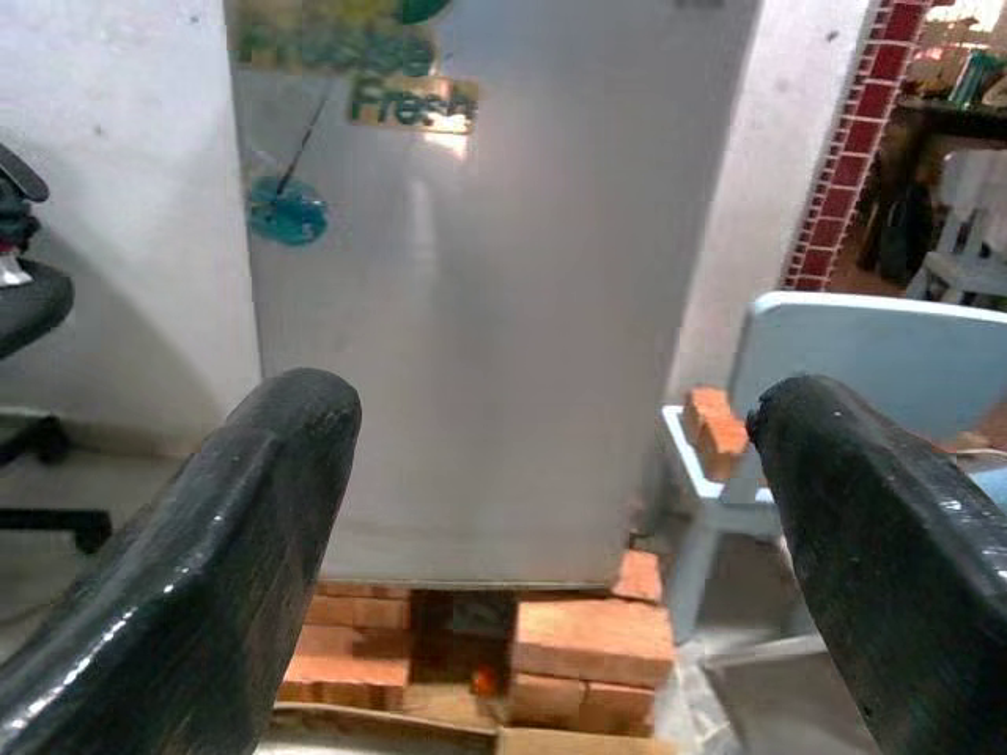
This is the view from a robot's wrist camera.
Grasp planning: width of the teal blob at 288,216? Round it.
The breadth of the teal blob at 288,216 is about 7 cm.
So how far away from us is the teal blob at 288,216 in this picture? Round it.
From the lens, the teal blob at 288,216 is about 60 cm away.
